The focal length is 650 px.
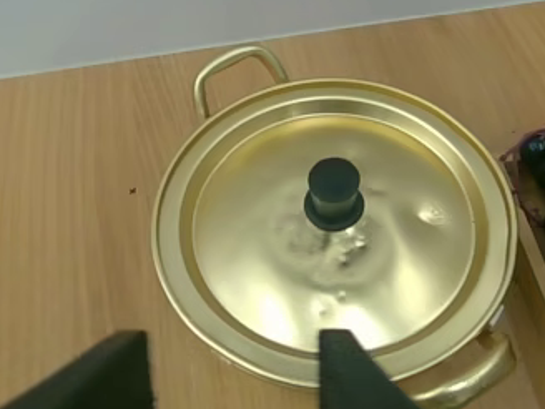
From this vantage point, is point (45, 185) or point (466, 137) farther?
point (45, 185)

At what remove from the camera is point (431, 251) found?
0.291m

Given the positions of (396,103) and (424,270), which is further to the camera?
(396,103)

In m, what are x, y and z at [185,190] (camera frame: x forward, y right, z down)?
(0.318, -0.042, -0.007)

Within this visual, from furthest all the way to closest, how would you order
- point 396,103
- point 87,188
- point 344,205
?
1. point 87,188
2. point 396,103
3. point 344,205

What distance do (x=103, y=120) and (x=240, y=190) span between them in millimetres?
165

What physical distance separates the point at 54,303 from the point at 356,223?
0.603ft

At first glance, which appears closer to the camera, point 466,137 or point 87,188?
point 466,137

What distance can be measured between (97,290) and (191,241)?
3.77 inches

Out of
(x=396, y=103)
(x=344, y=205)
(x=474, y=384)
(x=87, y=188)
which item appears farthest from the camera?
(x=87, y=188)

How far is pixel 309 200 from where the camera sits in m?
0.299

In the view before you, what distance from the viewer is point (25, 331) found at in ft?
1.187

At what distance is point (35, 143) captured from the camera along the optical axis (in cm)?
43.3

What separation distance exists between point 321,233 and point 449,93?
19.4 centimetres

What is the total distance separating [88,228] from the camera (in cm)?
39.5

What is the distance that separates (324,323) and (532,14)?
0.325m

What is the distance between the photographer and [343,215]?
28.9 centimetres

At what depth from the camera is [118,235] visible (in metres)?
0.392

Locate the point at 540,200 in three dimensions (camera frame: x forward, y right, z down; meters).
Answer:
(0.362, 0.154, -0.002)

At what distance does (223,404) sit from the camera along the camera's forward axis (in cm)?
33.3

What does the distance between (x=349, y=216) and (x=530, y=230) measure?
0.120m

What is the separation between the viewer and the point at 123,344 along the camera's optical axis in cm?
11.5

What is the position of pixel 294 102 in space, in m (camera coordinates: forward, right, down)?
(0.344, 0.012, -0.055)
